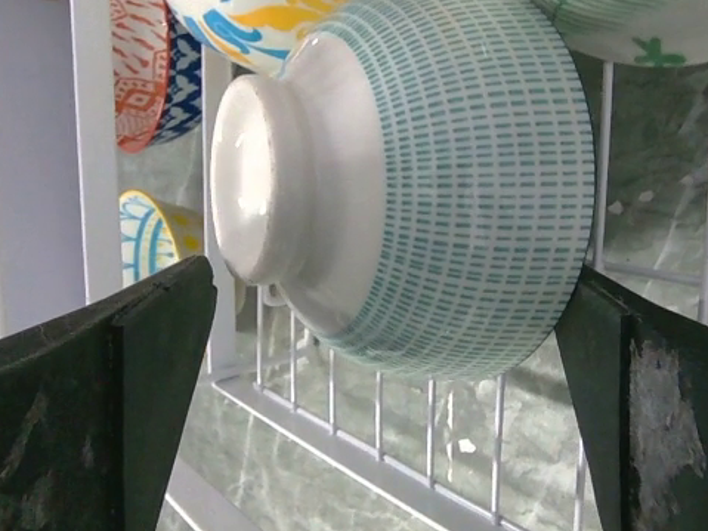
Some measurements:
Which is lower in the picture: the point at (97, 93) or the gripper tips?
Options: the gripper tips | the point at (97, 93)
the gripper tips

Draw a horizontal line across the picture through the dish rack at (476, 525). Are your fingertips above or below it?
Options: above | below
above

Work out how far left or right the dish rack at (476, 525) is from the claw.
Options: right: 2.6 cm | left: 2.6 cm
right: 2.6 cm

